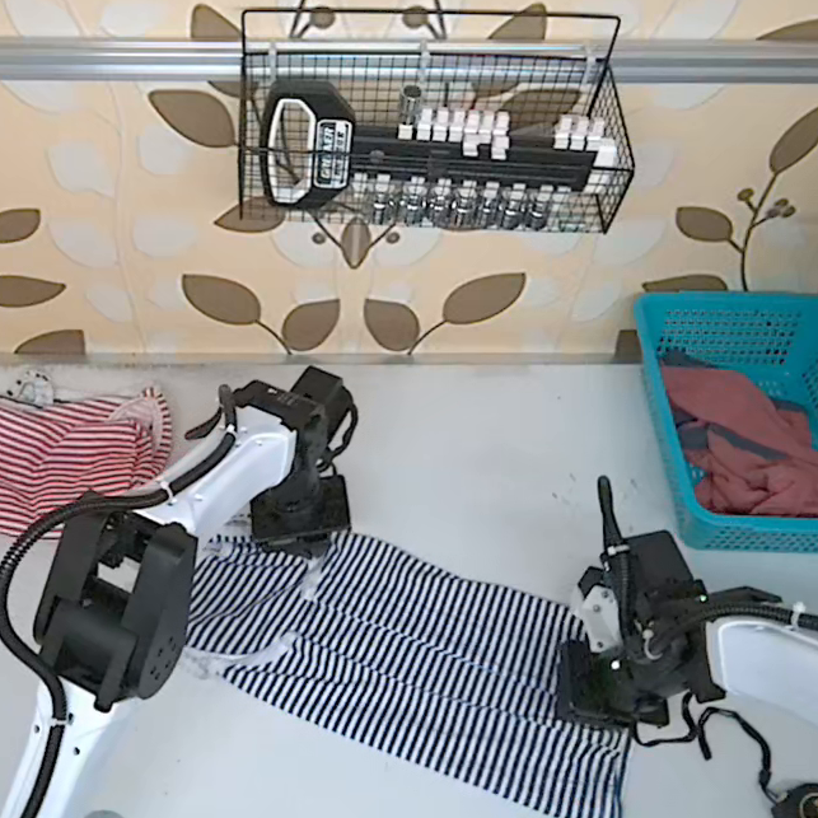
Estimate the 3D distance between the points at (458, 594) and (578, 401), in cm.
35.1
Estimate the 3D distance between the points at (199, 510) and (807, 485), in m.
0.717
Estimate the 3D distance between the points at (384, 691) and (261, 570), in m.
0.190
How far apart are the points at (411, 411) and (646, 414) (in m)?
0.292
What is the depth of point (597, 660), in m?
0.841
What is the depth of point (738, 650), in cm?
65.5
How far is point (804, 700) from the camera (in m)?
0.583
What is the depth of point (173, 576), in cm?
62.9
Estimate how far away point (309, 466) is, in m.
0.832
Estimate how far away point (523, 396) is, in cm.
120.3
